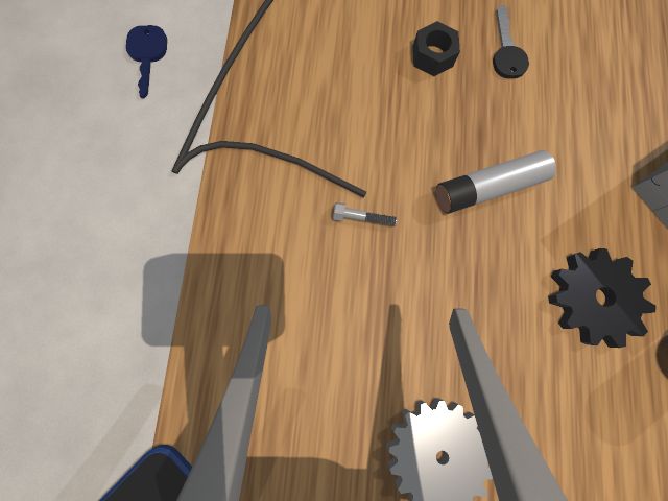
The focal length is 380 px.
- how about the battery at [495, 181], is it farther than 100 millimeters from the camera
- Yes.
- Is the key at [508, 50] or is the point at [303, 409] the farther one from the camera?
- The key at [508, 50] is more distant.
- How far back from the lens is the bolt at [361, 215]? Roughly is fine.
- That's 214 millimeters.
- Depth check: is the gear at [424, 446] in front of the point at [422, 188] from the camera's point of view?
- Yes.
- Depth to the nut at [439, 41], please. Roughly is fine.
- Estimated at 242 millimeters.
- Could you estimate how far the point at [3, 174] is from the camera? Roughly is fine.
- It's roughly 224 millimeters from the lens.
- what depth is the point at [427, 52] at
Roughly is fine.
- Estimated at 231 millimeters.
